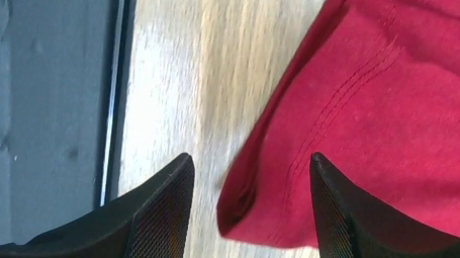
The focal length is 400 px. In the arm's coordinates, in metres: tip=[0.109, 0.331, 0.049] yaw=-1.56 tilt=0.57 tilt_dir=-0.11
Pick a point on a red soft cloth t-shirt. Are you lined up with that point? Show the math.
Red soft cloth t-shirt: at (435, 77)
Going straight down, the gripper lands at: (246, 127)
Offset right in the image ≈ 0.085 m
Offset up in the image ≈ 0.023 m
Image right, in the arm's axes = (cos(yaw), sin(yaw)) = (cos(-1.56), sin(-1.56)) = (0.011, -1.000)
Image up, in the arm's axes = (-sin(yaw), cos(yaw)) = (1.000, 0.011)
Move = offset right × image right + offset up × image up = 0.085 × (0.011, -1.000) + 0.023 × (1.000, 0.011) = (0.024, -0.085) m
Goal = tip + move = (0.109, 0.331) + (0.024, -0.085) = (0.133, 0.246) m
Distance to move = √(0.024² + (-0.085)²) = 0.088 m
Lined up (within 0.02 m)? 0.088 ≥ 0.02, so no
